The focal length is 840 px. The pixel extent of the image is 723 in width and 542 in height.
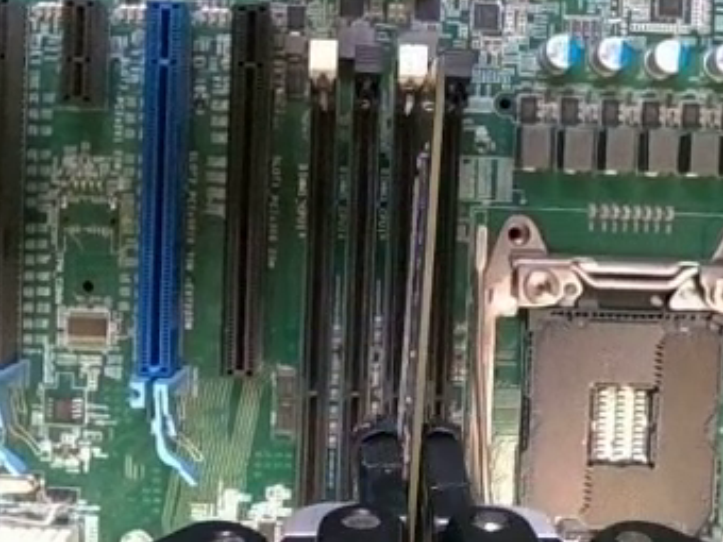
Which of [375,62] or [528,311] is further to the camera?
[528,311]

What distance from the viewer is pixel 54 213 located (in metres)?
0.206

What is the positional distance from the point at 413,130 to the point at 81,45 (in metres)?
0.082

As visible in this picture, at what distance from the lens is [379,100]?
199mm

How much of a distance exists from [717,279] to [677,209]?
2.0 cm

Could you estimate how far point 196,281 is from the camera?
8.20 inches

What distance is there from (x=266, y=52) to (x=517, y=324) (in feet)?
0.297

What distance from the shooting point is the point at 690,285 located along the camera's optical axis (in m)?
0.210

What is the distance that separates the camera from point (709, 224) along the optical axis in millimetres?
211

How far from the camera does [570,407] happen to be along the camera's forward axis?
21.2 cm

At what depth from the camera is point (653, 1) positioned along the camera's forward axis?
20.6 centimetres

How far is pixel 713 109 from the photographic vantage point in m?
0.208

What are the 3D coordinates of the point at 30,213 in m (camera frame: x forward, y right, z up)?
(0.206, -0.082, 0.014)

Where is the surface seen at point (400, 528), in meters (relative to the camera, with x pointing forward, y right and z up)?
(0.116, 0.005, -0.035)

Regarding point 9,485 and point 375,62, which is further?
point 9,485

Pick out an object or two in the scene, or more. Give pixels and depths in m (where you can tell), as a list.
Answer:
- ram (413, 253)
- processor socket (619, 415): 0.213 m

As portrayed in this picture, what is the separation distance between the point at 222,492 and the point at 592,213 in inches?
4.57
